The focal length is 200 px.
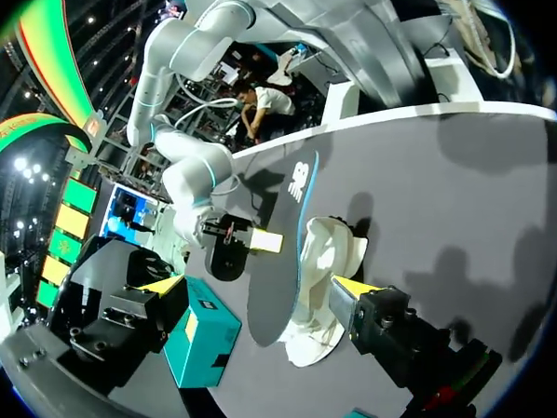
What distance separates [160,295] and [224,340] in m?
0.529

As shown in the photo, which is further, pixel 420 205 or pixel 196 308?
pixel 196 308

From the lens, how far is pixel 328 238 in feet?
0.996

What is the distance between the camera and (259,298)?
0.234 meters

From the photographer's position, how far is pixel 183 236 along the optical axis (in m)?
0.420

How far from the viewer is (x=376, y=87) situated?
1.881ft

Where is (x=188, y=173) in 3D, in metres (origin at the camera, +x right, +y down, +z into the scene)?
(-0.194, -0.077, 0.393)

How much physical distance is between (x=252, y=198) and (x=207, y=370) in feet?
2.040

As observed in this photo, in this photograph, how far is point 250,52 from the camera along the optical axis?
2.158 m

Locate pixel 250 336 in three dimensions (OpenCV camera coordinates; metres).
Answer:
(-0.074, 0.352, 0.459)

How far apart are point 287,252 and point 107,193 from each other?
6.552m

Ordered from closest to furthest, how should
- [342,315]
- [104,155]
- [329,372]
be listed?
1. [342,315]
2. [329,372]
3. [104,155]

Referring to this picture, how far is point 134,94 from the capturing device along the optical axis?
156.2 cm

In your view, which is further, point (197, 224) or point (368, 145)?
point (368, 145)

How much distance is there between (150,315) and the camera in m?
0.058

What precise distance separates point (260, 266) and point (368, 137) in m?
0.398

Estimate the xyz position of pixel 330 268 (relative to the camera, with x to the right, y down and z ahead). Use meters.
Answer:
(0.081, 0.092, 0.289)

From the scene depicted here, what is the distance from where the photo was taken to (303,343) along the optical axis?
282mm

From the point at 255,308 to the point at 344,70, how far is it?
85.2 cm

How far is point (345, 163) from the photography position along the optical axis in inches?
18.15

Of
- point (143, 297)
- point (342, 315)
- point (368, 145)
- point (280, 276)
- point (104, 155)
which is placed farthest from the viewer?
point (104, 155)

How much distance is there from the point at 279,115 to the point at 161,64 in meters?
2.019

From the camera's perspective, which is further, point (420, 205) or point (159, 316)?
point (420, 205)
